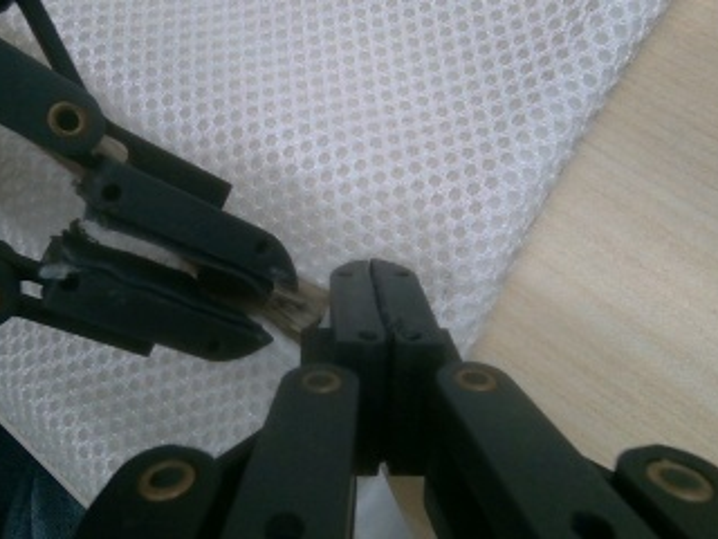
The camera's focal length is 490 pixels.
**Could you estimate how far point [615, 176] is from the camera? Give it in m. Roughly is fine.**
Maybe 0.11 m.

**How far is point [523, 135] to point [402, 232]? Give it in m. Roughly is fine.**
It comes to 0.04 m.

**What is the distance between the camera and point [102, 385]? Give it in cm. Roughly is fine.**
Looks like 12 cm.

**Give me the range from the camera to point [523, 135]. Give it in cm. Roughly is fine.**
Maybe 11 cm.

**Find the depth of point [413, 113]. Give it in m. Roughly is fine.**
Roughly 0.12 m from the viewpoint.

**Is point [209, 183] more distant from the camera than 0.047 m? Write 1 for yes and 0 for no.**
1

